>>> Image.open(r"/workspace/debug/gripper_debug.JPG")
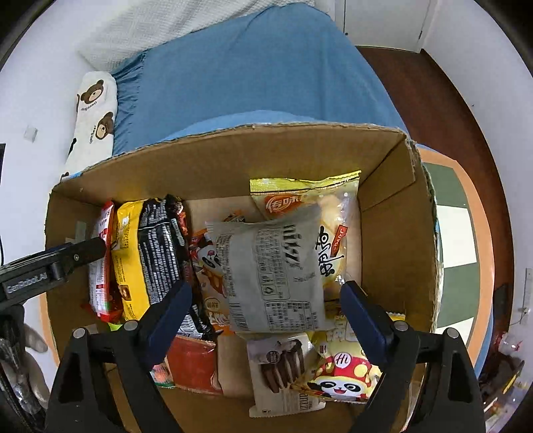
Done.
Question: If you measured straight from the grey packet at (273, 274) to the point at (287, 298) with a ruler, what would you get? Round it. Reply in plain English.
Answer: The estimated distance from the point at (287, 298) to the grey packet at (273, 274) is 0.02m.

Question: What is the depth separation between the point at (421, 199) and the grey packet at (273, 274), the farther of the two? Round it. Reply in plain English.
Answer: The grey packet at (273, 274) is farther from the camera than the point at (421, 199) by 0.04m.

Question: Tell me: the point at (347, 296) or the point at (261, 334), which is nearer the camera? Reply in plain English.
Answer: Checking the point at (347, 296) against the point at (261, 334), the one with less depth is the point at (347, 296).

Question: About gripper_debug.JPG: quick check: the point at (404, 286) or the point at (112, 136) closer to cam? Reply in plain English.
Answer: Of the point at (404, 286) and the point at (112, 136), the lower depth value goes to the point at (404, 286).

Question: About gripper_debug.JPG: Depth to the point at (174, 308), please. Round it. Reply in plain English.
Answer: Relative to the camera, the point at (174, 308) sits at a depth of 0.08m.

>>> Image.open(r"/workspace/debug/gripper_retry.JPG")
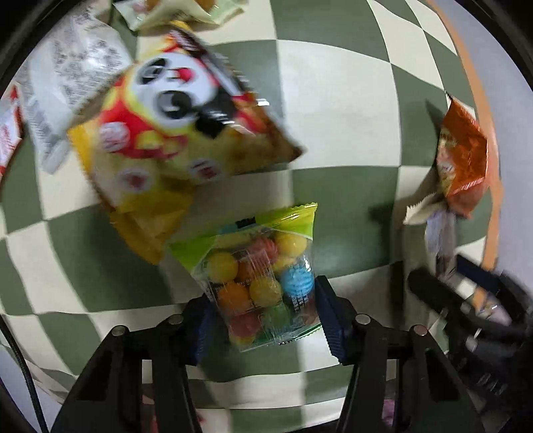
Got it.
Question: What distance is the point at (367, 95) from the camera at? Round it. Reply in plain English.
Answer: In this image, the depth of the point at (367, 95) is roughly 0.10m.

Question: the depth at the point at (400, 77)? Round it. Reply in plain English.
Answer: The z-distance from the camera to the point at (400, 77) is 0.09m.

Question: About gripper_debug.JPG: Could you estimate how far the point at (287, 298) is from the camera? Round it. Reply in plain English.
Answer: The distance between the lens and the point at (287, 298) is 0.13m.

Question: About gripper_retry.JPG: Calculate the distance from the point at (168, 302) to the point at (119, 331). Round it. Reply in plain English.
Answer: Between the point at (168, 302) and the point at (119, 331), the distance is 0.06m.

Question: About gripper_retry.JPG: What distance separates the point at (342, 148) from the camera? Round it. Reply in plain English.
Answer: The estimated depth of the point at (342, 148) from the camera is 0.11m.

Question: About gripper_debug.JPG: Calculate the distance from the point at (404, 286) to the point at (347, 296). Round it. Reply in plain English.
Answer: The point at (404, 286) and the point at (347, 296) sit about 0.06m from each other.

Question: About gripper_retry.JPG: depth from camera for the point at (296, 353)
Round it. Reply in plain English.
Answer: From where the picture was taken, the point at (296, 353) is about 0.15m away.

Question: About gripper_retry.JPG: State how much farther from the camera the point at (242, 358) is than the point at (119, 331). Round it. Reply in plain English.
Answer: The difference in camera distance, the point at (242, 358) minus the point at (119, 331), is 0.07m.

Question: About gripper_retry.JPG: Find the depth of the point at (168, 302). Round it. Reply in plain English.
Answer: The range from the camera to the point at (168, 302) is 0.12m.

